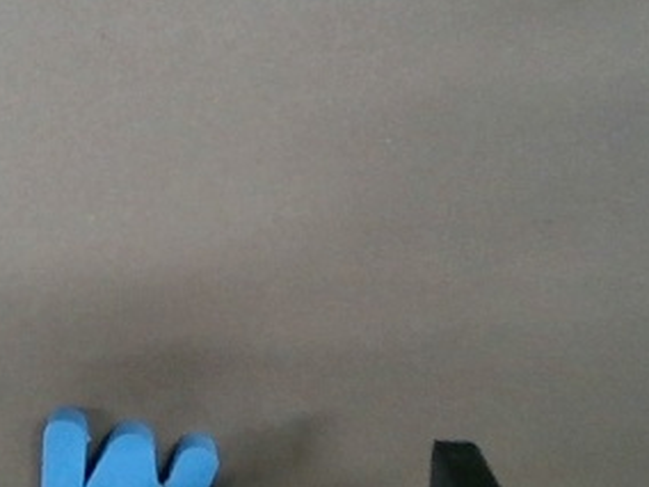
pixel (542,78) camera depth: 20.4 cm
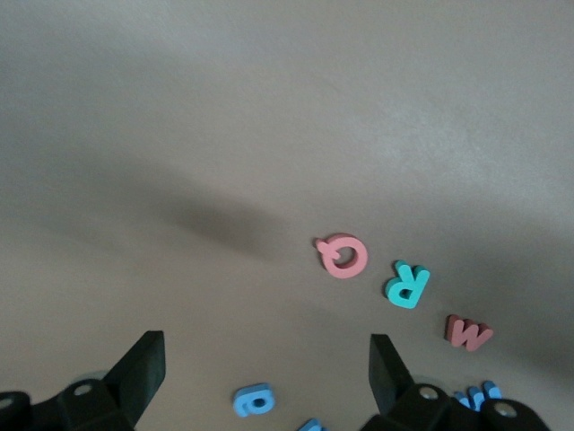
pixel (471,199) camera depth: 25.1 cm
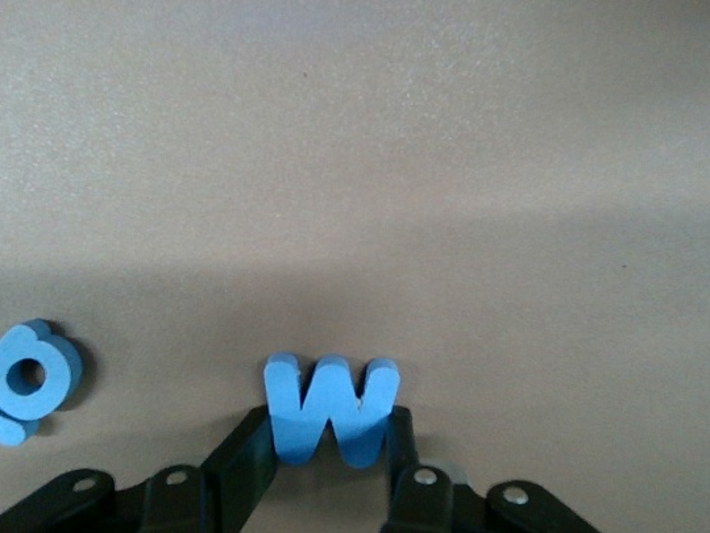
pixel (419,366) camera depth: 15.3 cm
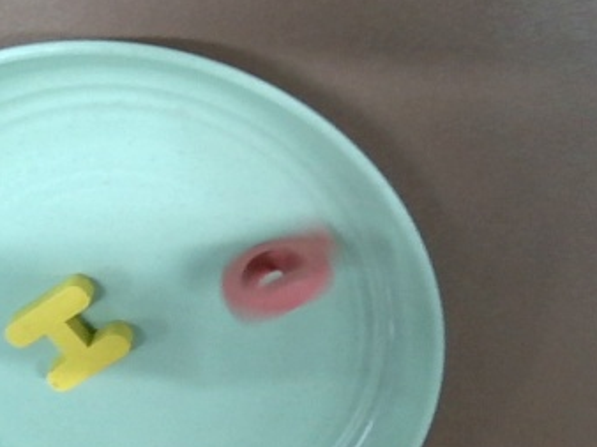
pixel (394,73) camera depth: 20.3 cm
